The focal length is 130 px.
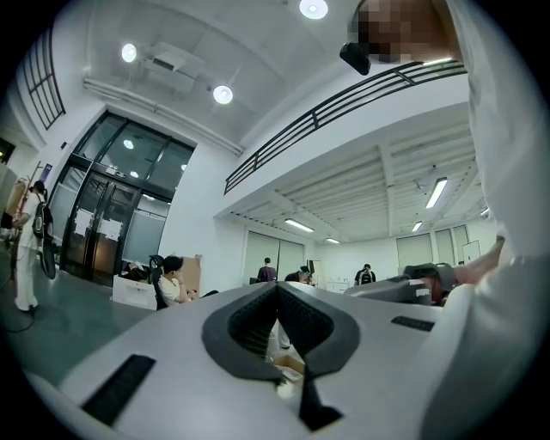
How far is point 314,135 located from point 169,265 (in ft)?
7.82

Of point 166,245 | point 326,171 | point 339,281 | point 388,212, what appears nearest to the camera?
point 326,171

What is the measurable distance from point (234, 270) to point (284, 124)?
14.284ft

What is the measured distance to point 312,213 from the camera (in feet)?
11.63

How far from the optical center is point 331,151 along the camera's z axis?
1301 mm

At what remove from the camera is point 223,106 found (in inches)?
124.08

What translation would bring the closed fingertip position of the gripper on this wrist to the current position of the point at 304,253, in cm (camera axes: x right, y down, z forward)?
(144.5, 162.2, 628.7)

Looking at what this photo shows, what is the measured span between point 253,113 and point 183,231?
13.875 feet

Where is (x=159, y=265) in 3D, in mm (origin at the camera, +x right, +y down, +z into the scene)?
(-1326, 522, 1140)

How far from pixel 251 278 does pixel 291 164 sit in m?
3.60

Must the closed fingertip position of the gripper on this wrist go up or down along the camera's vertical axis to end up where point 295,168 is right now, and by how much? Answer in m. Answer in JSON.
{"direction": "up", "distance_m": 0.733}

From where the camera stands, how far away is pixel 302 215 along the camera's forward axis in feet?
11.12

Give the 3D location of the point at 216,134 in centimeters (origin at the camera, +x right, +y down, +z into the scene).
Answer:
(-194.0, -278.6, 355.1)

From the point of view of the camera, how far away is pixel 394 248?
4557 millimetres

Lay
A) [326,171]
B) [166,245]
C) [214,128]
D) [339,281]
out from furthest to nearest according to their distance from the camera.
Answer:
[339,281]
[214,128]
[166,245]
[326,171]

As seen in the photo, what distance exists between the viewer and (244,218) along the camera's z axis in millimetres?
4323

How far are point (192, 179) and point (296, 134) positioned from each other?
120.61 inches

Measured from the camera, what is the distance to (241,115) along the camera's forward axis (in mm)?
3555

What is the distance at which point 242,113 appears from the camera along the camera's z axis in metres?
3.51

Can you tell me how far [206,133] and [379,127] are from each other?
4.56m

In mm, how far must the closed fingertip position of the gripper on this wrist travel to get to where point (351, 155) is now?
2043

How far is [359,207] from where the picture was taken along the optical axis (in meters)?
2.94

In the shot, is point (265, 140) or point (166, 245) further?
point (265, 140)

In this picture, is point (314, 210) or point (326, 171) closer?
point (326, 171)

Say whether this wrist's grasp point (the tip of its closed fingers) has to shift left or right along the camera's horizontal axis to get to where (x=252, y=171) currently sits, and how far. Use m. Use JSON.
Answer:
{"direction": "left", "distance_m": 0.549}

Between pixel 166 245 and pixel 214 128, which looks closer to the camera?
pixel 166 245

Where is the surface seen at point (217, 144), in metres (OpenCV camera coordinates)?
(-2.024, -2.633, 3.938)
